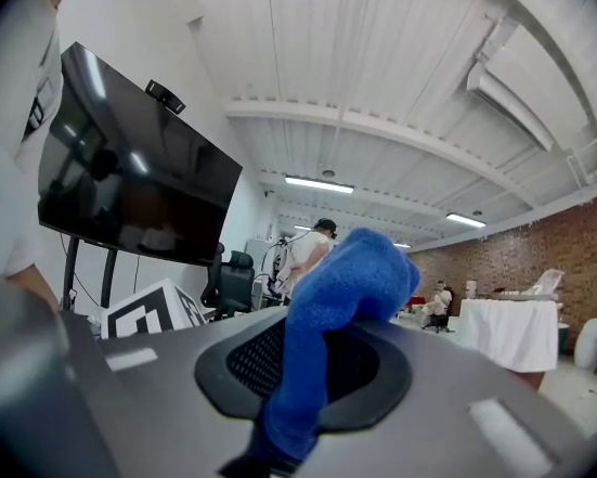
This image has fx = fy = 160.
When you look at this picture and think about how far things are from the camera, which would you say is nearer, point column 313, row 354 or point column 374, row 156?
Going with point column 313, row 354.
What's the distance to the blue cloth at column 341, row 281 from the camera position, in meters?
Close to 0.07 meters.
From the camera's point of view, how much farther is point column 254, row 243 than point column 293, row 84, in meters?
The gap is 2.08 meters.
camera to point column 285, row 136 longer than camera to point column 273, row 194? Yes or no?
No
What's the distance from my viewpoint to point column 249, row 214, in meters?
Close to 3.38 meters.
Could you tell me how far apart the blue cloth at column 341, row 281 and point column 249, row 214 really are, in meters?
The distance is about 3.51 meters.
